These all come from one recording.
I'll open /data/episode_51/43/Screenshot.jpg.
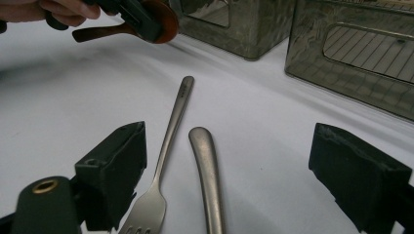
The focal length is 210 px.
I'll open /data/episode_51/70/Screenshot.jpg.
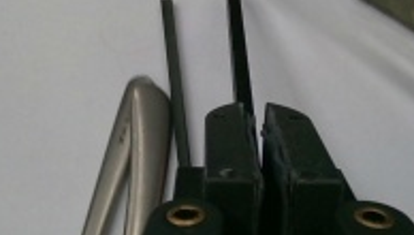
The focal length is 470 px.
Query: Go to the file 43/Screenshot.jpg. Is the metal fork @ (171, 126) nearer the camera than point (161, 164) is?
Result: No
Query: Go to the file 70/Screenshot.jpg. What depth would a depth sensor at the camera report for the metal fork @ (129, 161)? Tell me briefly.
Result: In camera coordinates, the metal fork @ (129, 161) has a depth of 189 mm.
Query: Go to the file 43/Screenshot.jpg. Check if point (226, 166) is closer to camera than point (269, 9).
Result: Yes
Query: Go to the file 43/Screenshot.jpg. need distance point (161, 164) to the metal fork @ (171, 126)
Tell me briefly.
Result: Measured in 3D, the distance from point (161, 164) to the metal fork @ (171, 126) is 37 mm.
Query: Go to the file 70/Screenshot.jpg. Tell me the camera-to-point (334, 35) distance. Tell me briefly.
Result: Point (334, 35) appears at a camera distance of 214 mm.
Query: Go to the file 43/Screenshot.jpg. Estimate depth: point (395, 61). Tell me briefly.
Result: Point (395, 61) has a depth from the camera of 216 mm.
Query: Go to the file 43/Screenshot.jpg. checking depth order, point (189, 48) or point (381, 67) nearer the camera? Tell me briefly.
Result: Looking at point (189, 48) and point (381, 67), the camera sits closer to point (381, 67).
